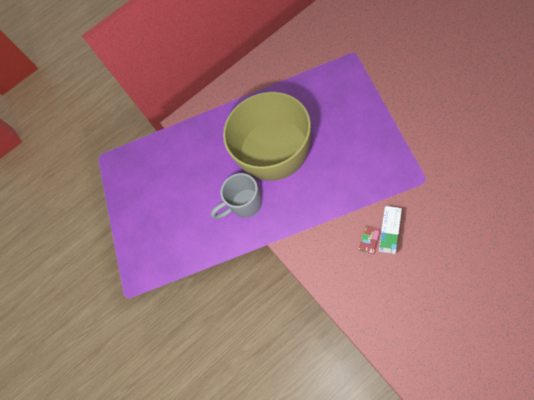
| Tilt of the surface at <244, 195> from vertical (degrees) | 89 |
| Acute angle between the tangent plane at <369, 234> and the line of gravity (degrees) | 90 |
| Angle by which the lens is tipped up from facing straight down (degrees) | 26 |
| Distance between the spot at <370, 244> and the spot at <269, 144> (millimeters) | 320 |
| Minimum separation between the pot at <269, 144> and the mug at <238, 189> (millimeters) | 10 |
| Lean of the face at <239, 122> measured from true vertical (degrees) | 8 |
